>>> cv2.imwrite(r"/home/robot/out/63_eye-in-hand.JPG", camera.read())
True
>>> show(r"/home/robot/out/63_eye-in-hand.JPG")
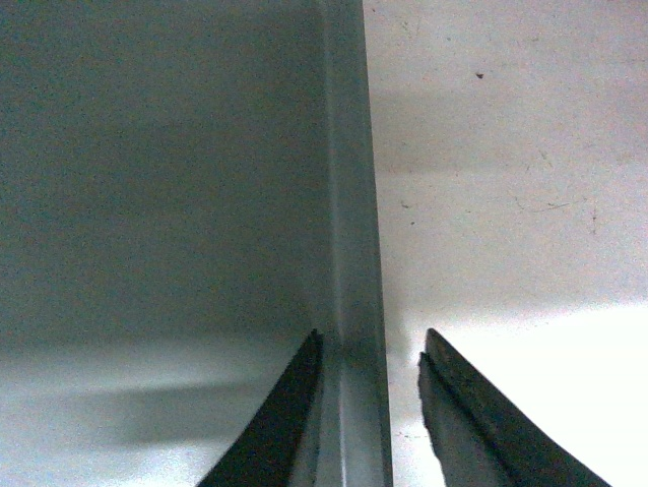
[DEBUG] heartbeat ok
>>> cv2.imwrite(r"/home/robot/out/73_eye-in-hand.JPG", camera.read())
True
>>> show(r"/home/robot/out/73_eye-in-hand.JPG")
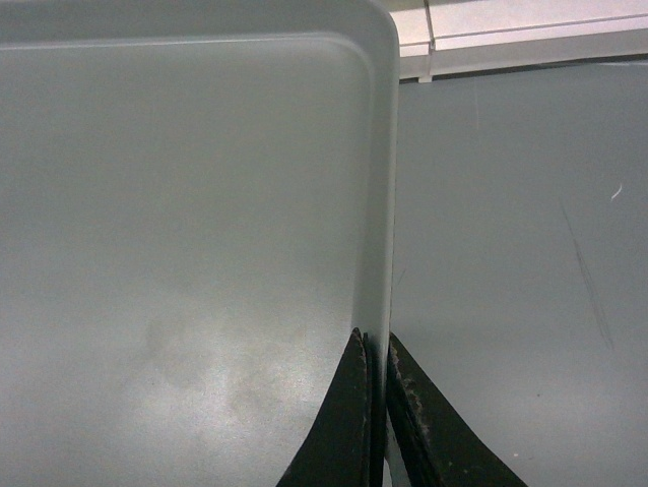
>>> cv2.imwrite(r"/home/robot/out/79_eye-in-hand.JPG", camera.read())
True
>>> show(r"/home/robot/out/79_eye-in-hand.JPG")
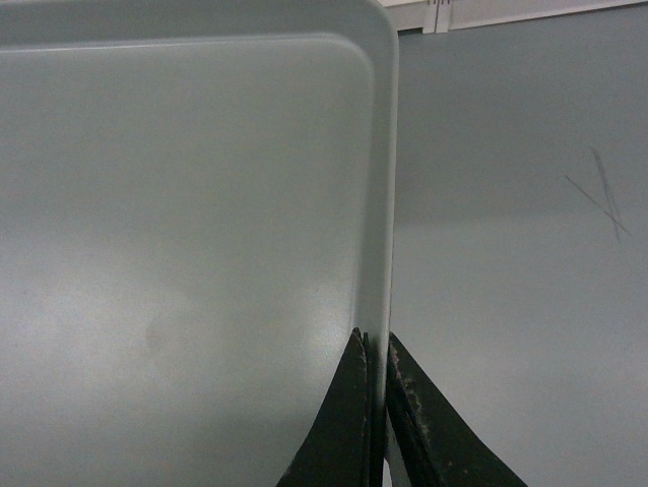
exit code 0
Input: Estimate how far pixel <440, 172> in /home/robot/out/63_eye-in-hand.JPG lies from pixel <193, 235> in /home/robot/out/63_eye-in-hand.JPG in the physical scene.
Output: 0.069 metres
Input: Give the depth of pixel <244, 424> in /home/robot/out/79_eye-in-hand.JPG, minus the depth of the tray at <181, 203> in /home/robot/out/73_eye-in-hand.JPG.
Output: -0.028 metres
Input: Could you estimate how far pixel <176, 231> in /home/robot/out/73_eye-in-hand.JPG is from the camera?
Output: 0.125 metres
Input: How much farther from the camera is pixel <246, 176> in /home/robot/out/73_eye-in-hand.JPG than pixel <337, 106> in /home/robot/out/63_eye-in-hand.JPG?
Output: 0.023 metres
